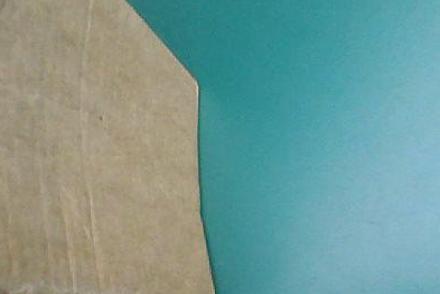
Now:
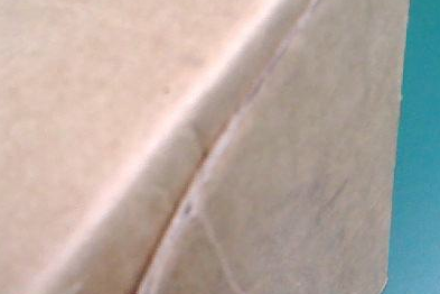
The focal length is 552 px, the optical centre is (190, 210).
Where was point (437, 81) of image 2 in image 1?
out of view
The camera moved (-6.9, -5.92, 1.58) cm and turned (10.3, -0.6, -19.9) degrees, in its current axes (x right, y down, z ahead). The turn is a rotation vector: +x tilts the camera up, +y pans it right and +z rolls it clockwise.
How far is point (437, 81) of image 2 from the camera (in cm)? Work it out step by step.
Match in image 1: out of view, so can't triangulate
Estimated depth ≈ 28.2 cm
